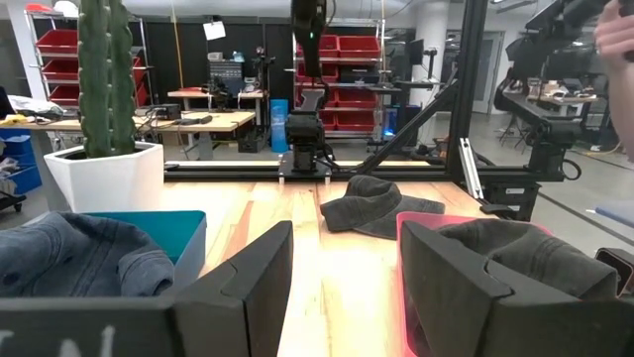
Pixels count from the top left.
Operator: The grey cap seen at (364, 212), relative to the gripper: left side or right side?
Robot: Hmm, right.
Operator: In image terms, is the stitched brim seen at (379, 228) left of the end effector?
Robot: No.
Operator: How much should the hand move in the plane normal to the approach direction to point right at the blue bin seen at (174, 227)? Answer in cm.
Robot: Move the gripper 21.2 centimeters left and 15.6 centimeters down.
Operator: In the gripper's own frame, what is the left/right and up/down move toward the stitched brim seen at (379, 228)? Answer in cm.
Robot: You'd move 9.0 centimeters right and 20.3 centimeters down.
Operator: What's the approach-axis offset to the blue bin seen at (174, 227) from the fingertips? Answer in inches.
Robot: About 11.7 inches.
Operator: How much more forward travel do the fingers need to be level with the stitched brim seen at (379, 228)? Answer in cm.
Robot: About 38.4 centimeters along the axis.
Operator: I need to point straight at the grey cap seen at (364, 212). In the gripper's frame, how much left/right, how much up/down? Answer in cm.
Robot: It's 6.4 centimeters right and 18.2 centimeters down.
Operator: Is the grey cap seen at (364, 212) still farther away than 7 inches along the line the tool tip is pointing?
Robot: Yes.
